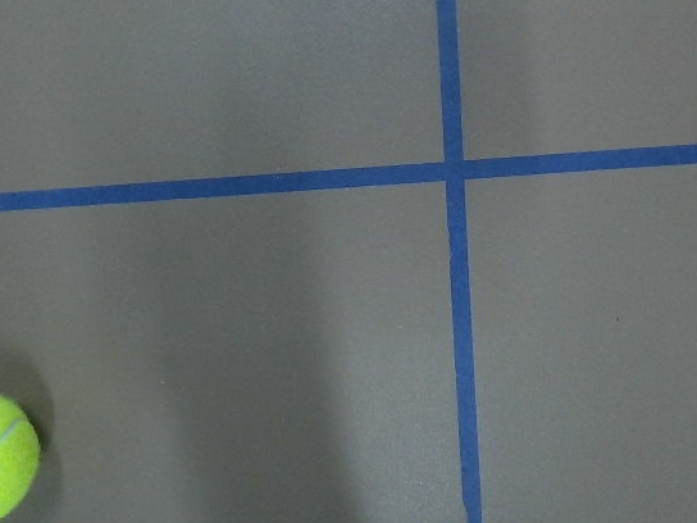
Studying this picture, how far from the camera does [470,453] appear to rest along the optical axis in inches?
12.94

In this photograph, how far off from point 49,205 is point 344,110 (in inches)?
6.71

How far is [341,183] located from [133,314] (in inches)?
5.37

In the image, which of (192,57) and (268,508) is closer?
(192,57)

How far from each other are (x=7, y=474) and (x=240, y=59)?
24.1cm

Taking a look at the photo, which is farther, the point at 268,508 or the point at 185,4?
the point at 268,508

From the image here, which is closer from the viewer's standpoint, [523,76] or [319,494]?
[523,76]

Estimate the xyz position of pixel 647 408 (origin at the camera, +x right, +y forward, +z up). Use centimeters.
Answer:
(16.3, 32.1, -8.0)

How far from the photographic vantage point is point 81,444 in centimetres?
33.9

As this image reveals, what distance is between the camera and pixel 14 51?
1.053 ft

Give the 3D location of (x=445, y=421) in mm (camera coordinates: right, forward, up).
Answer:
(53, 328, -88)

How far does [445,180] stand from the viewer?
31.6 cm

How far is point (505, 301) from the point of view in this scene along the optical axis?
1.050 feet

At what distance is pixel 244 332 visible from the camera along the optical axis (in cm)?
32.9

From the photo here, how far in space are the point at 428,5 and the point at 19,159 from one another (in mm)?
237

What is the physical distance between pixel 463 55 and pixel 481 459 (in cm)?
21.9

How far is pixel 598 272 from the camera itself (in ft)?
1.037

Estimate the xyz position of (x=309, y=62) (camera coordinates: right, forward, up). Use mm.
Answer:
(-21, 314, 106)

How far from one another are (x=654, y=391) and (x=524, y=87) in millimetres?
178

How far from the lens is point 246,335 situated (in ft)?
1.078

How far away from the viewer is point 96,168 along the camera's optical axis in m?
0.324
